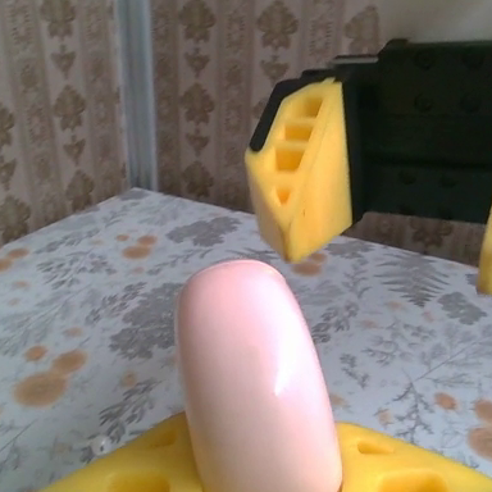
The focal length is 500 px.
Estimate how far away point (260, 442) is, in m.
0.062
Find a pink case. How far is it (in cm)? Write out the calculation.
Pixel: (254, 417)
Edges: (189, 428), (330, 399)
Size in pixels = √((330 - 189)² + (428 - 399)²) = 144 px
Physical size ≈ 1.9 cm
Depth = focal length · physical size / size in pixels = 500 · 1.9 / 144 = 6.6 cm
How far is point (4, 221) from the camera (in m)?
0.715
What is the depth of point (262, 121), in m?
0.173
